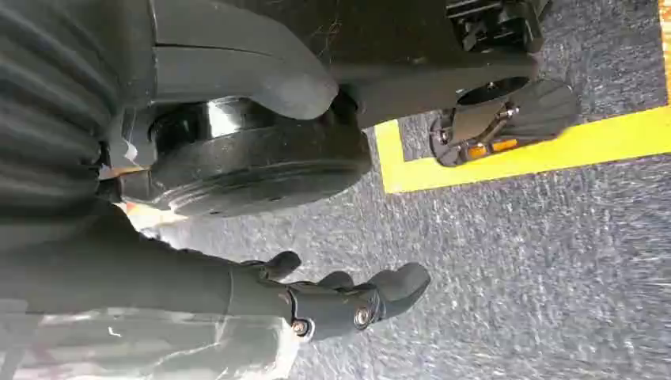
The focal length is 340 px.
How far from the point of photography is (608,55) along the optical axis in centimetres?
27.5

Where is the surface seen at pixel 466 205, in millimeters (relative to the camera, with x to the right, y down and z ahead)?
(137, 13, 359)

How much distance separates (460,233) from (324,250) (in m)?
0.192

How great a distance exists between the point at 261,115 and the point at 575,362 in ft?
1.189

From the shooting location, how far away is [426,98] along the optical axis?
14.1cm

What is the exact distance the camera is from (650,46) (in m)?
0.260

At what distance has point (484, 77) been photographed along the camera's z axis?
134mm

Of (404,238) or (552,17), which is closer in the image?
(552,17)

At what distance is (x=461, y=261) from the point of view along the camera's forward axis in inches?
14.37

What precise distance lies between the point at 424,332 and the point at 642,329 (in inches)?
7.72

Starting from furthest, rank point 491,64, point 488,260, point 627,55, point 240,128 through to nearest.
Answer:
1. point 488,260
2. point 627,55
3. point 491,64
4. point 240,128

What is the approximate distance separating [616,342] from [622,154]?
0.158m

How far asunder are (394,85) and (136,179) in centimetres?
9.4

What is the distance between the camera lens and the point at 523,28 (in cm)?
13.2

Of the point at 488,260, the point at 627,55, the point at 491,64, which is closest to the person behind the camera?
the point at 491,64

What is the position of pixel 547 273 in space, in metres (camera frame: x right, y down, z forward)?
(0.197, 0.075, 0.315)

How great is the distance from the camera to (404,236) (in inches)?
15.95

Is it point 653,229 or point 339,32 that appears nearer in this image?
point 339,32

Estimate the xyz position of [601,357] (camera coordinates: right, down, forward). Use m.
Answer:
(0.231, 0.143, 0.294)

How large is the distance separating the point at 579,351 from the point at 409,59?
331 millimetres

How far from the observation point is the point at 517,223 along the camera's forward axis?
32.9 centimetres

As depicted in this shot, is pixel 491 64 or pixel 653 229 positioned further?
pixel 653 229

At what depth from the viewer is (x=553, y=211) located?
1.018 feet
